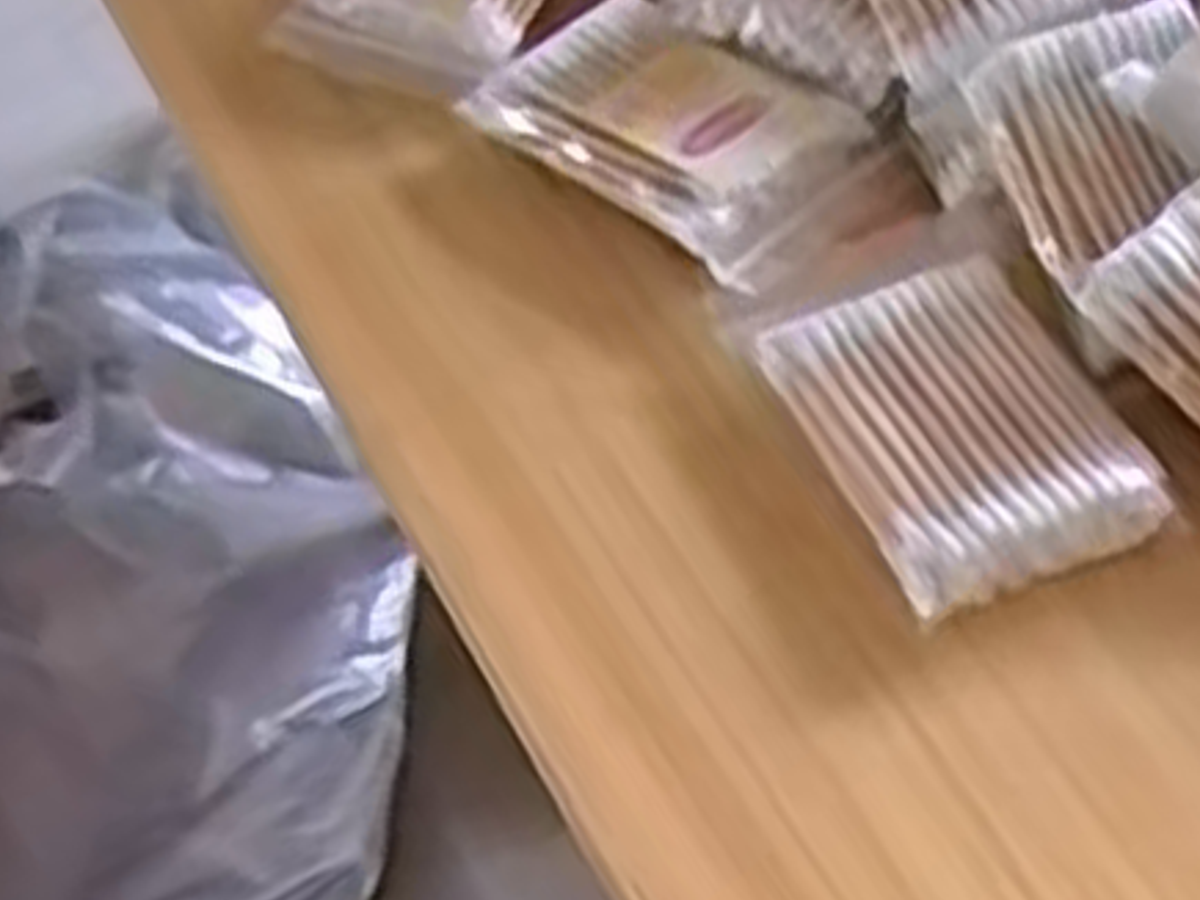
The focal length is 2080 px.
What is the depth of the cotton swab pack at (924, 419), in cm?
42.4
